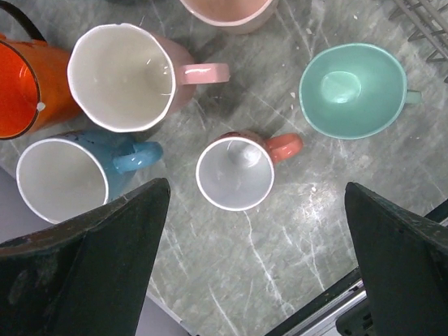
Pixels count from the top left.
(1) Which side edge, right or left, could the teal mug at <354, 92> reach with the shorter sideways trip?
Solution: right
(2) Compared with the teal mug at <354, 92>, does the light blue mug at <71, 173> have more room between it and the photo's bottom edge?
Solution: no
(3) Does a leftward nudge carry the orange-red mug at <29, 104> toward the centre or away from the centre of the image?
Solution: away from the centre
(4) To close the gap between the teal mug at <354, 92> and the light blue mug at <71, 173> by moving only the light blue mug at <71, 173>, which way should the arm slide it in the image, right or left?
Solution: right
(5) If the picture were mirrored top-to-bottom, would the orange-red mug at <29, 104> then sit nearer the top edge than the light blue mug at <71, 173>?
Solution: no
(6) With the least rotation, the arm should get the light blue mug at <71, 173> off the edge of the image. Should the camera yaw left or right?
Solution: right
